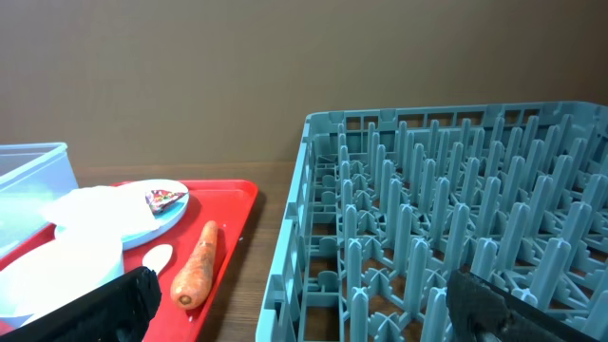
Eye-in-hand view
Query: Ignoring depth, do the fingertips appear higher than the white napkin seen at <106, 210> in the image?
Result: No.
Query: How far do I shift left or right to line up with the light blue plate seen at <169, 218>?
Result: Left 189 millimetres.
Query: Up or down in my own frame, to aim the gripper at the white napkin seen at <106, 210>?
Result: Down.
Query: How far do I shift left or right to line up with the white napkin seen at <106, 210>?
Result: Left 272 millimetres.
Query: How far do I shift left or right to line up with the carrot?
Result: Left 107 millimetres.
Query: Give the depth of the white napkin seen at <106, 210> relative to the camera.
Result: Around 425 millimetres.
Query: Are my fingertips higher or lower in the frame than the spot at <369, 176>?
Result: Lower.
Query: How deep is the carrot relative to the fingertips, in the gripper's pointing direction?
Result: Around 152 millimetres.
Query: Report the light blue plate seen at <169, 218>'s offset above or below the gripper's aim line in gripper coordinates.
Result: Down 172 millimetres.
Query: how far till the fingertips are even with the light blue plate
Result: Around 297 millimetres.
